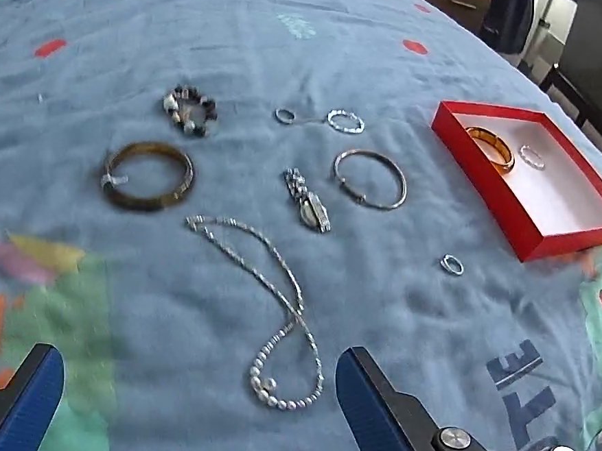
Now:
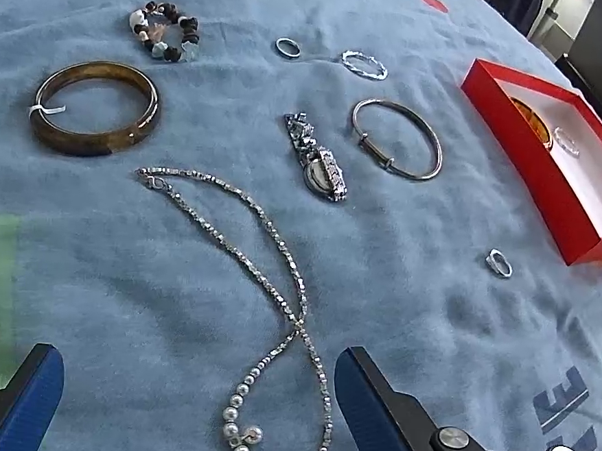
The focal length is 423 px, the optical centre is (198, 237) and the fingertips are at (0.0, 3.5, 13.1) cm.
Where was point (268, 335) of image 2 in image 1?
[277, 322]
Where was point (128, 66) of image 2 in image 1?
[168, 144]
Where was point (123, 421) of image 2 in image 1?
[186, 379]
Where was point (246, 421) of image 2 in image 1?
[265, 376]
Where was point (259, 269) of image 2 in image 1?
[269, 281]
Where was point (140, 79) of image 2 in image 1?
[178, 153]
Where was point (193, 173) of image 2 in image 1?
[222, 220]
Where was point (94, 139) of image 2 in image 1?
[152, 200]
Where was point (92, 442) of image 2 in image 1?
[167, 393]
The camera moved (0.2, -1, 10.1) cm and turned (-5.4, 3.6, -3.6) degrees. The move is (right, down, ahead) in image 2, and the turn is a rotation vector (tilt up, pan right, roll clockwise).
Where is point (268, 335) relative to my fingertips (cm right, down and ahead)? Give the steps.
Match in image 1: (277, 322)
Lens distortion: small
Without the rotation = (277, 322) rotated by (5.4, -3.6, 3.6) degrees = (245, 284)
Shift in y = 284 − 335 = -51 px
Pixels from centre = 284 − 237 = 47 px
Depth = (focal length × move down − pixels from centre × move ahead) ÷ shift = (423 × (-1) − 47 × 10.1) ÷ (-51) = (-423 − 474.7) ÷ (-51) = -897.7 ÷ (-51) = 17.6 cm
Right of the camera ≈ 3.0 cm
Down from the camera ≈ 4.2 cm
Offset = (right, down, depth) − fingertips = (3.0, 4.2, 17.6) − (0.0, 3.5, 13.1) = (3.0, 0.7, 4.5) cm
Is that point where the fingertips would close? no
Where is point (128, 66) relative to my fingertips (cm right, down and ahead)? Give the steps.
Match in image 1: (168, 144)
Lens distortion: too large to triangulate
Estimated depth ≈ 24.4 cm
Right of the camera ≈ -4.3 cm
Down from the camera ≈ -10.6 cm
Offset = (right, down, depth) − fingertips = (-4.3, -10.6, 24.4) − (0.0, 3.5, 13.1) = (-4.3, -14.1, 11.3) cm
Is that point where the fingertips would close? no
